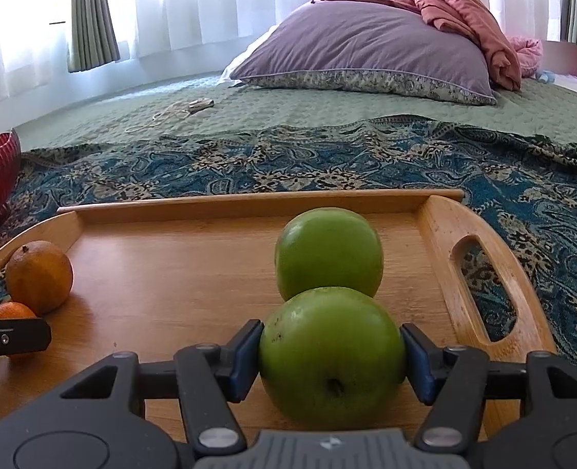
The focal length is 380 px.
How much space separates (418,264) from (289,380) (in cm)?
15.6

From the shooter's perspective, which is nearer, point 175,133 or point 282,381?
point 282,381

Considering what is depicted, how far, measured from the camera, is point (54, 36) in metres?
1.293

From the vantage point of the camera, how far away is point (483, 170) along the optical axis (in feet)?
1.193

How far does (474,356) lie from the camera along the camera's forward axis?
84 millimetres

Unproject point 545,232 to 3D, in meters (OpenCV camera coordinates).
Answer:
(0.203, -0.002, 0.256)

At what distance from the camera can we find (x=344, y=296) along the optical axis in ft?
0.377

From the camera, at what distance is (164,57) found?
5.138 feet

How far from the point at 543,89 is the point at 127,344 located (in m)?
1.152

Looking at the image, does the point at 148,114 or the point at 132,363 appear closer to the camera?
the point at 132,363

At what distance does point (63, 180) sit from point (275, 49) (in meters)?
0.664

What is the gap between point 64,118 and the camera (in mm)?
1149

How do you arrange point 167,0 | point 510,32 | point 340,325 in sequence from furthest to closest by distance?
1. point 167,0
2. point 510,32
3. point 340,325

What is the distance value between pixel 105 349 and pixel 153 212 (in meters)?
0.150

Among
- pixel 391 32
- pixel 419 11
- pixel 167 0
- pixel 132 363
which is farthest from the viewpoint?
pixel 167 0

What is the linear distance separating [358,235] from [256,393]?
0.088m

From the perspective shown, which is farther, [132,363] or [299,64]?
[299,64]

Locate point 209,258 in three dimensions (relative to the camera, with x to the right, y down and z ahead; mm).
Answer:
(-56, 17, 265)

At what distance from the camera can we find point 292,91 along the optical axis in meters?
0.899

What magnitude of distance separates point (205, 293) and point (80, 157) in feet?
1.684

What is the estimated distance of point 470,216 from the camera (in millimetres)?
225

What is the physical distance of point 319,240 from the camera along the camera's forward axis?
0.180 meters

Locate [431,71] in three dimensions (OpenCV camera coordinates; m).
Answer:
(0.302, -0.354, 0.734)
